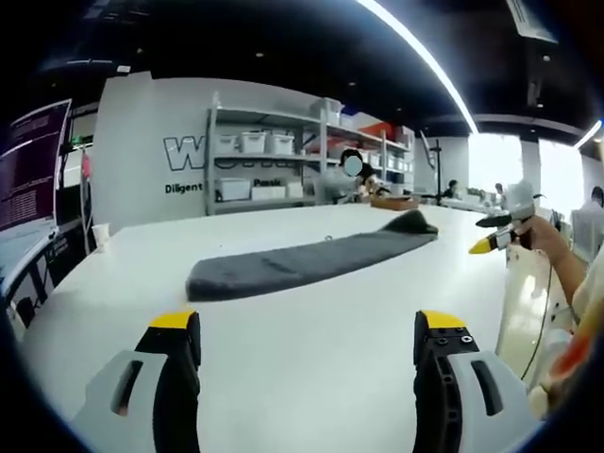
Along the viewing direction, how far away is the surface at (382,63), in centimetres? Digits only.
203.0
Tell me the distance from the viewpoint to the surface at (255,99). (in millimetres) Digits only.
2563
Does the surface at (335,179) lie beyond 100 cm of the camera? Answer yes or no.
yes
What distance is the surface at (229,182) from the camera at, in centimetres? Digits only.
223.5
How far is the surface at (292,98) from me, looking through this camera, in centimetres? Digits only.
289.4
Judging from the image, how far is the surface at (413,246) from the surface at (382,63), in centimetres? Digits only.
297.8
